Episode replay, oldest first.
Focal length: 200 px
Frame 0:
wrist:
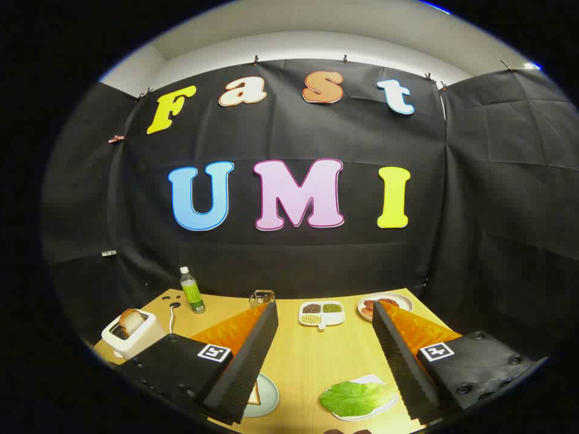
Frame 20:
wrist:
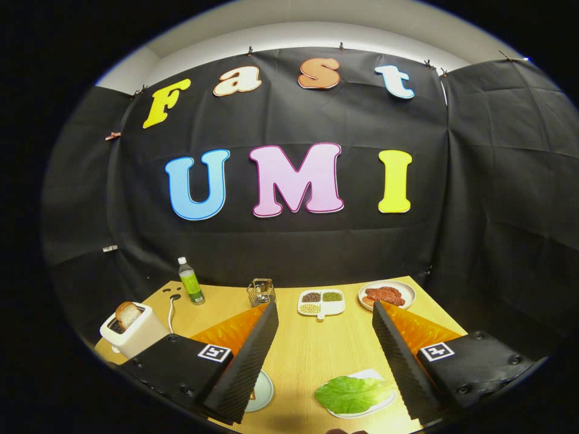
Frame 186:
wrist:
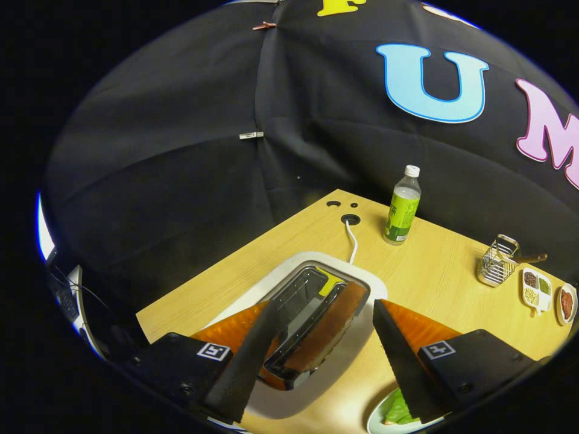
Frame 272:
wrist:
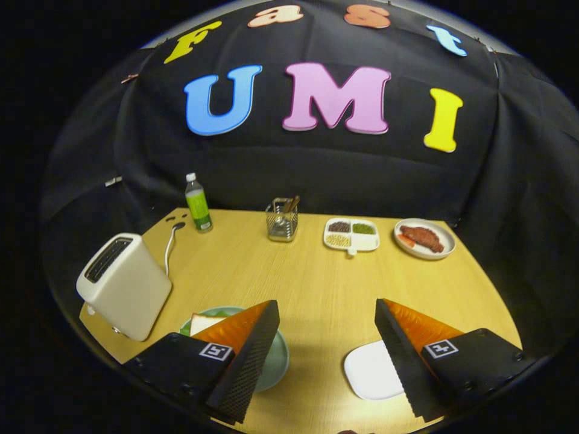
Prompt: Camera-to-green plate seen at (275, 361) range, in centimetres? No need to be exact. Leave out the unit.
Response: 23

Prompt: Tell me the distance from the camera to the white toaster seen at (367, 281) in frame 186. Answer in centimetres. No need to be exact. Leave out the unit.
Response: 17

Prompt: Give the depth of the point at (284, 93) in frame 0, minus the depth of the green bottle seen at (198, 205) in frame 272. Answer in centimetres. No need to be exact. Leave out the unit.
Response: 16

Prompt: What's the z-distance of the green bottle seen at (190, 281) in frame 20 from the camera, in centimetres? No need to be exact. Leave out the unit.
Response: 65

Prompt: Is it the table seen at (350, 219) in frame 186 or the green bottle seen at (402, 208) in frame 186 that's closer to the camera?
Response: green bottle

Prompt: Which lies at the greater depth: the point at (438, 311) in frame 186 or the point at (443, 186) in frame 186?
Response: point at (443, 186) in frame 186

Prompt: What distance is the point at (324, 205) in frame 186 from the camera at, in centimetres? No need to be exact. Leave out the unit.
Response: 64

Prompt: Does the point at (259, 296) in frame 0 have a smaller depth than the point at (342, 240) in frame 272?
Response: no

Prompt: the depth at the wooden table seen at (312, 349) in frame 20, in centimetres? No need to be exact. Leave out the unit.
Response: 40

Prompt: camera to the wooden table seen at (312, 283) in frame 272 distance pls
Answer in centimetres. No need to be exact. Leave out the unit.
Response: 41

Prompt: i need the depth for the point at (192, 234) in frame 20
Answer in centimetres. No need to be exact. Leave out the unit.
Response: 84

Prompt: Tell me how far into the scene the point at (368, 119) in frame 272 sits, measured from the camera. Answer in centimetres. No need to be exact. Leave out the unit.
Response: 56

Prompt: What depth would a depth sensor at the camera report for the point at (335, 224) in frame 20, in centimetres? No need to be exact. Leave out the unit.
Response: 79

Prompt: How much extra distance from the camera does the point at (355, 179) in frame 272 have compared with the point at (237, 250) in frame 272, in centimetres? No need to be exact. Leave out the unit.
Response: 14

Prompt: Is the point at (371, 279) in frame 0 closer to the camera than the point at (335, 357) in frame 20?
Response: no

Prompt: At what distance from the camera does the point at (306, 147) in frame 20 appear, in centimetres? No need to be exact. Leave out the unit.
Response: 75

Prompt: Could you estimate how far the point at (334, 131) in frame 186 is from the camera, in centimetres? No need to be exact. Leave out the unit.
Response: 63

